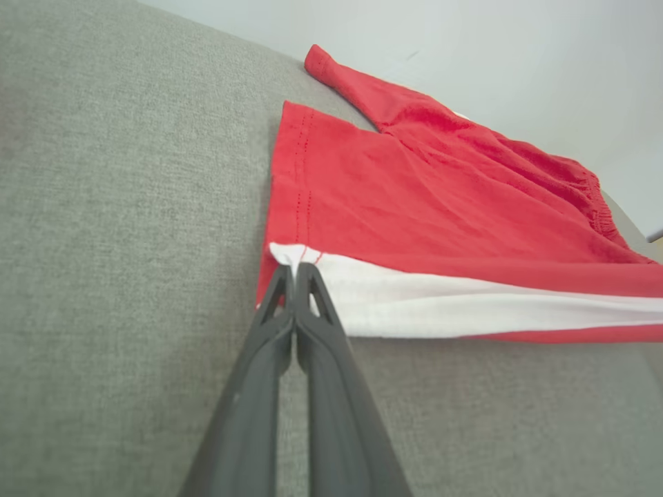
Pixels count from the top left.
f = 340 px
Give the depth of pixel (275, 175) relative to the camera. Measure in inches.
About 6.1 inches from the camera.
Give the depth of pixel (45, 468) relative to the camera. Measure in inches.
About 2.8 inches from the camera.
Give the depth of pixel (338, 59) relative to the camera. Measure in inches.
About 17.6 inches from the camera.
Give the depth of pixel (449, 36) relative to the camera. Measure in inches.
About 18.2 inches from the camera.
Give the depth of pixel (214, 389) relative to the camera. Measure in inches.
About 3.9 inches from the camera.
